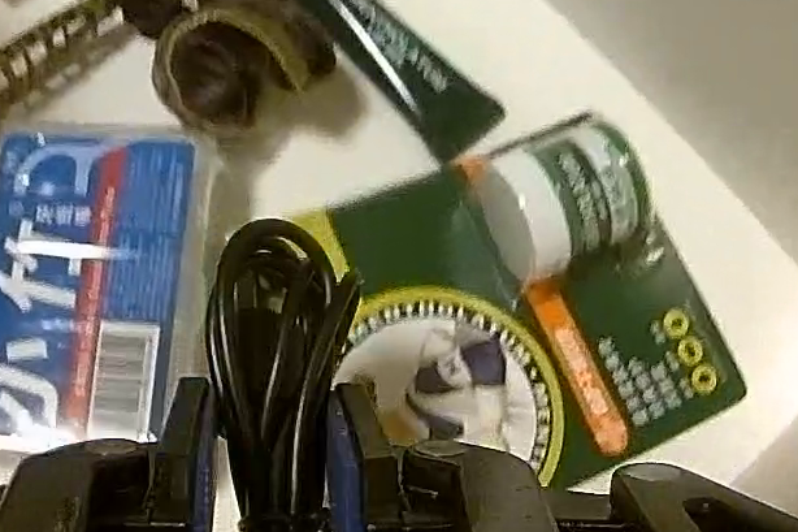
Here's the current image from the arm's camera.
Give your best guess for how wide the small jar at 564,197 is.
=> 1.6 inches or so.
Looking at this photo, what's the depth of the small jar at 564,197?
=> 8.7 inches.
